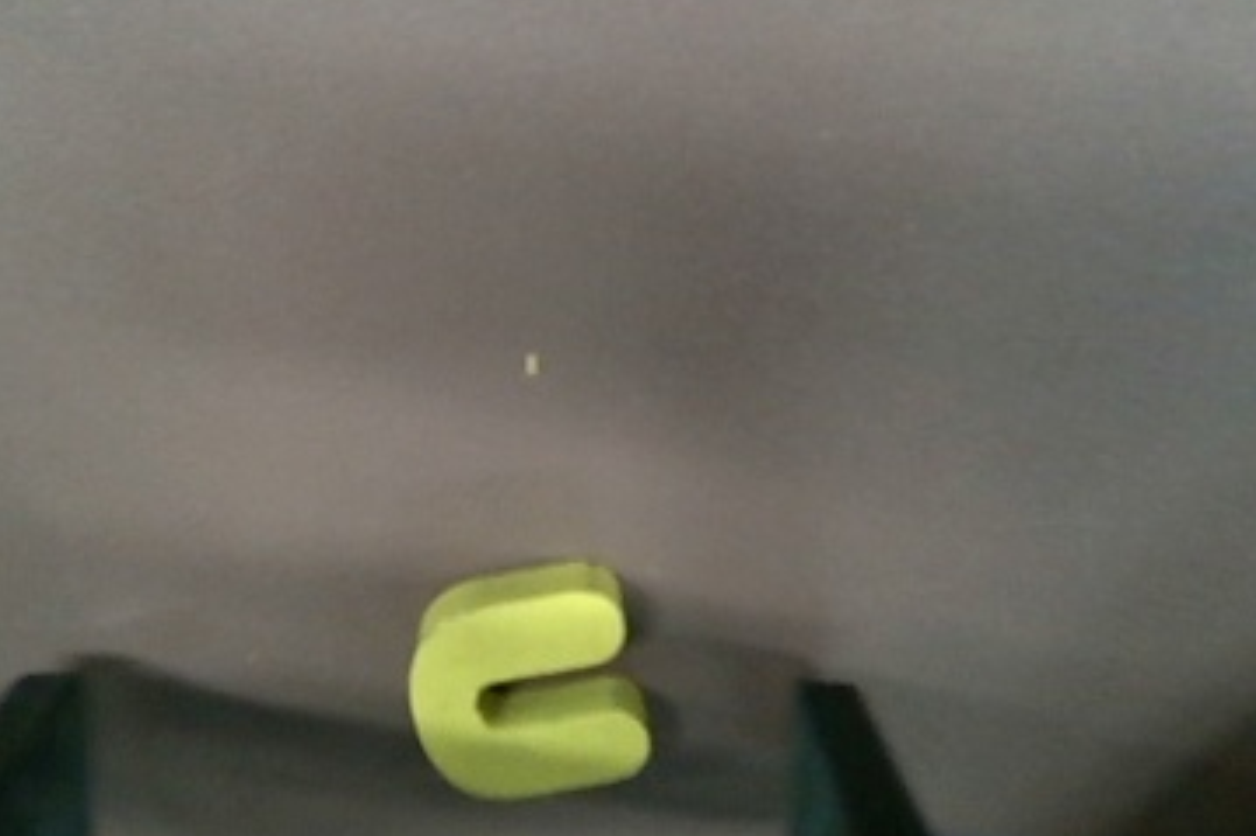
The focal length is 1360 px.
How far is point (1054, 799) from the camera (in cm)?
15.3
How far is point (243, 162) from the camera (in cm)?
13.9
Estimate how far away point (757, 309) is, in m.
0.141
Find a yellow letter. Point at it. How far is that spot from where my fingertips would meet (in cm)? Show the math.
Where the fingertips would meet: pixel (451, 729), depth ≈ 16.4 cm
Yellow letter: pixel (526, 624), depth ≈ 14.2 cm
Forward = object depth − fingertip depth = 14.2 − 16.4 = -2.2 cm
Right of the fingertips ≈ 0.9 cm
Down from the fingertips ≈ -1.9 cm
Total distance = √(forward² + right² + down²) = √((-2.2)² + 0.9² + (-1.9)²) = 3.0 cm
